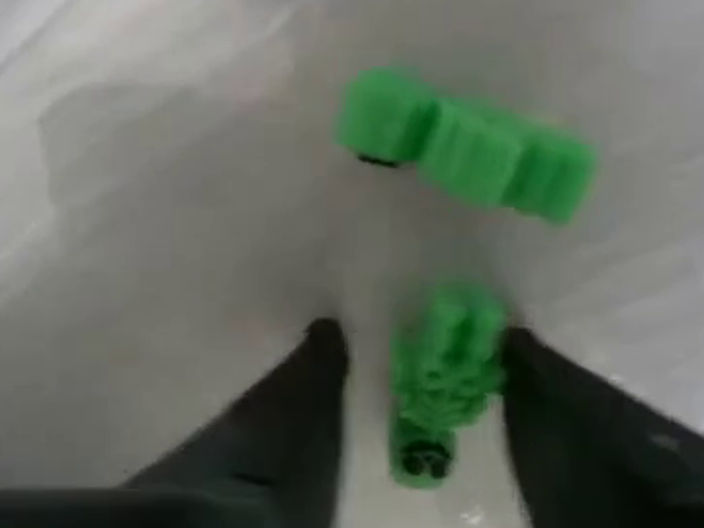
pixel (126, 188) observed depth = 10.2 cm
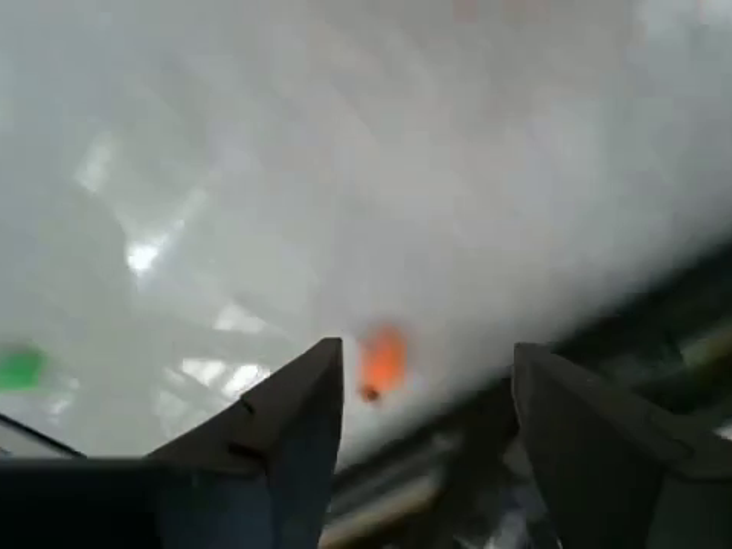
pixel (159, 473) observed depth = 3.7 cm
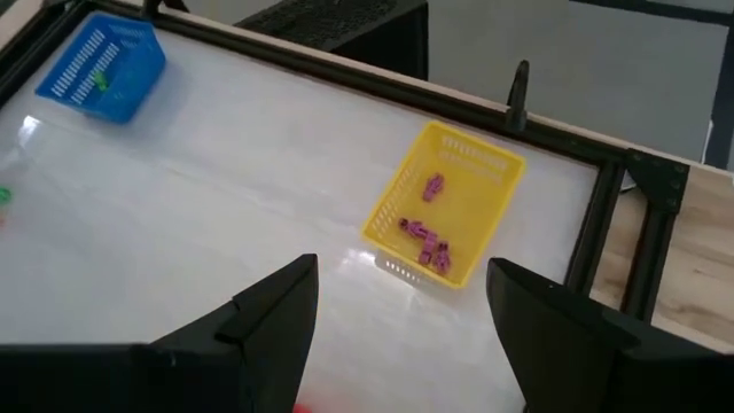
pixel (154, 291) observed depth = 42.1 cm
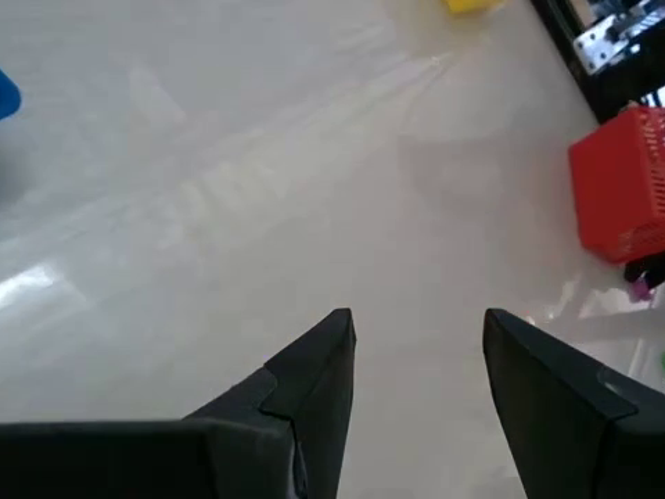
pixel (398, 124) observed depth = 37.6 cm
